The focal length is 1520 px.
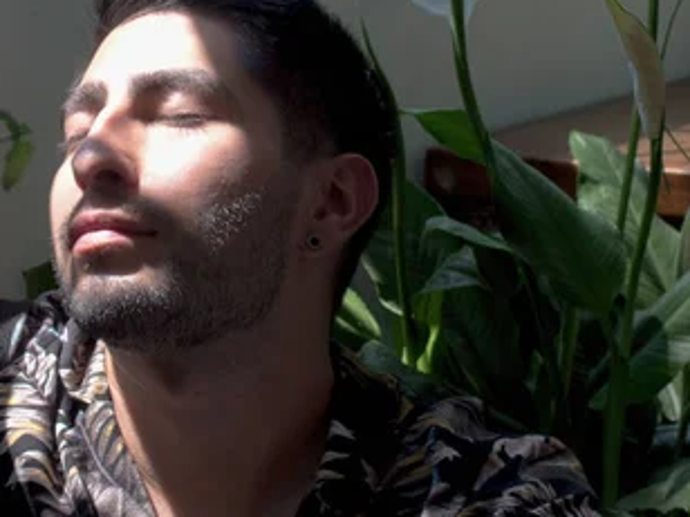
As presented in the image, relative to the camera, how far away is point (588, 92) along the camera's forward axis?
2.98m

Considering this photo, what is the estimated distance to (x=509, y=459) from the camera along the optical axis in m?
1.09

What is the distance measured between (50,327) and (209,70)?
281mm

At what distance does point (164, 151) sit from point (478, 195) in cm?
125

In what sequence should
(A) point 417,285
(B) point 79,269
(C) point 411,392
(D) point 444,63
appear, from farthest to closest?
1. (D) point 444,63
2. (A) point 417,285
3. (C) point 411,392
4. (B) point 79,269

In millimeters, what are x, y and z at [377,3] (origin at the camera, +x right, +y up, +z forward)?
(47, 372, 2212)

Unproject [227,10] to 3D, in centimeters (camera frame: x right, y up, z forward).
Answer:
(-9, 19, 118)

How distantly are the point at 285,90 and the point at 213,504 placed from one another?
32cm

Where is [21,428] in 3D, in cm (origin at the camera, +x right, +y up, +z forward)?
(-25, -13, 117)

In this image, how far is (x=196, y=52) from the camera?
1.14 metres

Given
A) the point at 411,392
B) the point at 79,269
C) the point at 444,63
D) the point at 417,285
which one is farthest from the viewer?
the point at 444,63

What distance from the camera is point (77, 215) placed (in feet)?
3.40

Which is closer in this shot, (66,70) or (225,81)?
(225,81)

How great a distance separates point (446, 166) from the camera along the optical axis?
2307 mm

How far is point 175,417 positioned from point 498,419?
423 millimetres

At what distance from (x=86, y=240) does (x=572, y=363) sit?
2.13 ft

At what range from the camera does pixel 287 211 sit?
1.12 meters

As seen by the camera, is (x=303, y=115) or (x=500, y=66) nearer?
(x=303, y=115)

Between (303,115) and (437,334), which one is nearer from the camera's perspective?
(303,115)

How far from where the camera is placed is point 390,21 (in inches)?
88.5

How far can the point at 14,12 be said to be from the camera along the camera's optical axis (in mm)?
1531

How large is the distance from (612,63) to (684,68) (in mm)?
445

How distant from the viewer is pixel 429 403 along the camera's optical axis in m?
1.21
